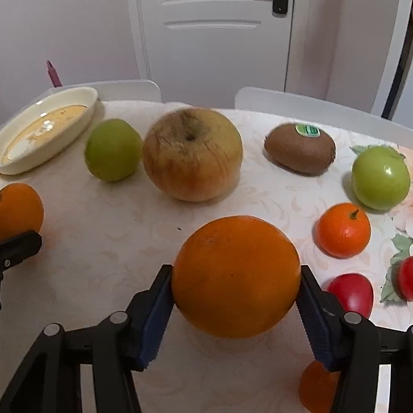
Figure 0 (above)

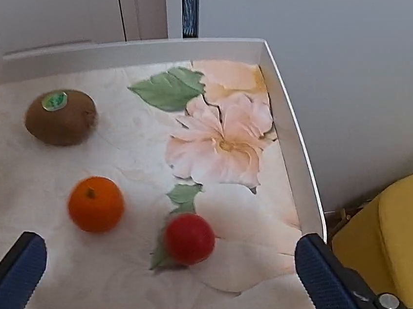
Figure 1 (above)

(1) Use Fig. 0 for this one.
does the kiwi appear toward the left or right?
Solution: right
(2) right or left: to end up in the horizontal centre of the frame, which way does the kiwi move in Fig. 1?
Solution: right
